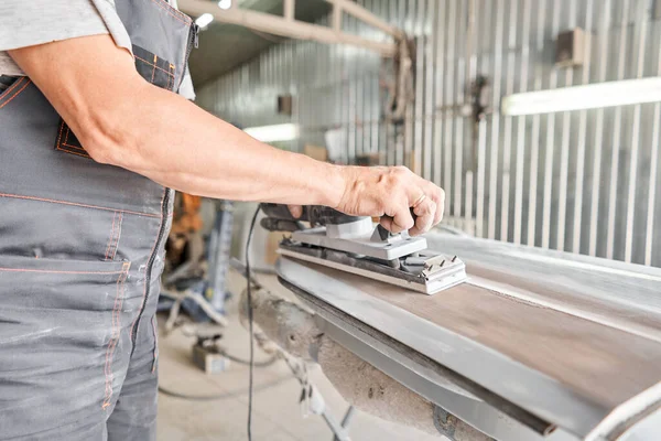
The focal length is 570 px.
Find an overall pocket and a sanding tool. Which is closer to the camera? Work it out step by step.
Overall pocket: at (145, 71), depth: about 53.8 cm
Sanding tool: at (362, 248), depth: about 68.9 cm
Comparison: 53.8 < 68.9
Closer to the camera: overall pocket
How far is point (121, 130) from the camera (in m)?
0.439
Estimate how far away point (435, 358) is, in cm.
47.3
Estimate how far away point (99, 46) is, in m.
0.438
